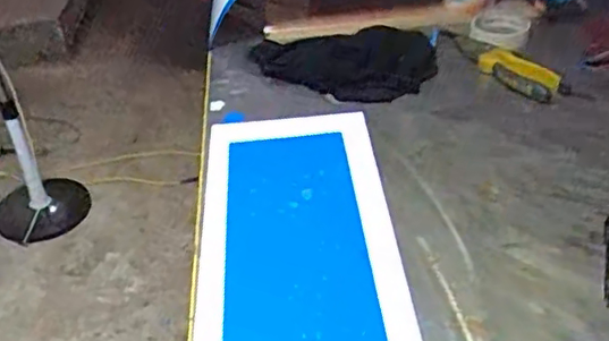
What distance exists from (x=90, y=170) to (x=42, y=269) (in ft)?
1.282

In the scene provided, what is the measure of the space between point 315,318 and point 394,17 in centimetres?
68.1

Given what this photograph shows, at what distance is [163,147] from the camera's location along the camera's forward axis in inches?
85.19

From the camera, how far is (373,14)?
1.171 meters

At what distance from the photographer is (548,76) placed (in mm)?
929

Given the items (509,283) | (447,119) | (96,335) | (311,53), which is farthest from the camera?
(96,335)

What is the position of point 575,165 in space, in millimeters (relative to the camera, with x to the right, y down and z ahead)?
(315, -5, 807)

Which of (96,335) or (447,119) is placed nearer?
(447,119)

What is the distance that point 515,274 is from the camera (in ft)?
2.167

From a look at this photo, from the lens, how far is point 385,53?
1.075 metres

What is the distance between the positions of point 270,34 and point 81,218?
1.182 metres

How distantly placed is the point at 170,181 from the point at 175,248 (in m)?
0.290

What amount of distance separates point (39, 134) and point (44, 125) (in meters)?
0.034

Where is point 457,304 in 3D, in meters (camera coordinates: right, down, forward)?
(0.142, 0.124, 0.641)

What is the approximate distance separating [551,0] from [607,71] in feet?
0.595

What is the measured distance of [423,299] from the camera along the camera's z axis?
650 mm

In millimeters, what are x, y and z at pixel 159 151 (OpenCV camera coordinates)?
(-454, -60, 2151)

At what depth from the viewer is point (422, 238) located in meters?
0.717

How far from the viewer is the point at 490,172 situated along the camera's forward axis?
31.54 inches

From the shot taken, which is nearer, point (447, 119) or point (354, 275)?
point (354, 275)

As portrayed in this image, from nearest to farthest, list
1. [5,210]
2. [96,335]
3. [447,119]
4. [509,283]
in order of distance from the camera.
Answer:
1. [509,283]
2. [447,119]
3. [96,335]
4. [5,210]

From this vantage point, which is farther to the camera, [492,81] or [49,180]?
[49,180]

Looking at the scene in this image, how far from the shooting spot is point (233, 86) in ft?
3.438
